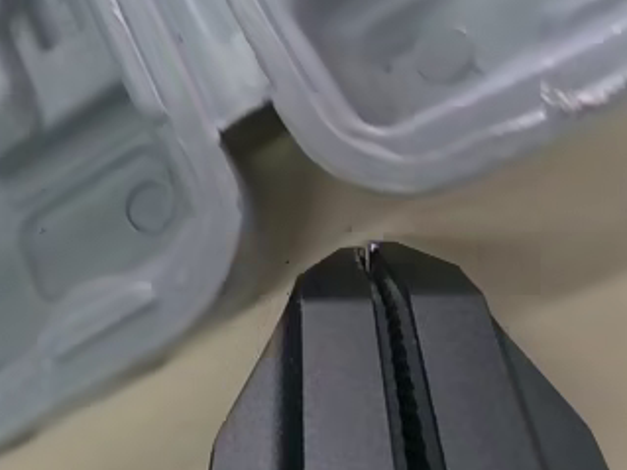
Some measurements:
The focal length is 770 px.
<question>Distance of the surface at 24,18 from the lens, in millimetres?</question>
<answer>114 mm</answer>
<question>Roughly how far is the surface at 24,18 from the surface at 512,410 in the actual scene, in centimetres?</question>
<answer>9.0 cm</answer>
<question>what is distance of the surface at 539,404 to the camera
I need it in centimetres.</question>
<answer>6.9 cm</answer>
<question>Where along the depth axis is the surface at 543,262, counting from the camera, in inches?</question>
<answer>3.8 in</answer>
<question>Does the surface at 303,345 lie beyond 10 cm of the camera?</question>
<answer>No</answer>
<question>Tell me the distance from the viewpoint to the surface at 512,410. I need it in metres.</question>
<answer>0.067 m</answer>
